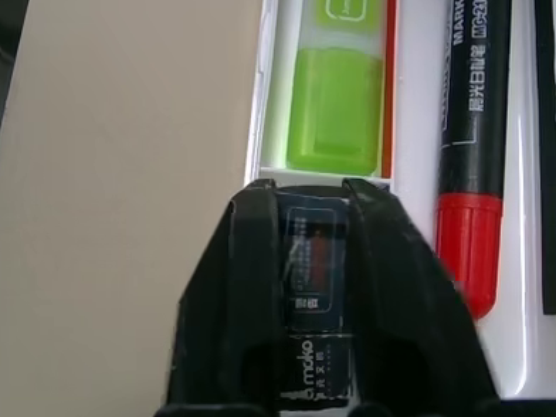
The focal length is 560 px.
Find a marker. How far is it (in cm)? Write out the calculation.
Position in the image: (477, 50)
Opposite edges: (441, 110), (505, 113)
Span in pixels = √((505 - 441)² + (113 - 110)²) = 64 px
Physical span ≈ 1.8 cm
Depth = focal length × physical span / span in pixels = 560 × 1.8 / 64 = 15.8 cm
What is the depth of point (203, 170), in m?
0.163
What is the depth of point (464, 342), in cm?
7.8
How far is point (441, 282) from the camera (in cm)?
8.7
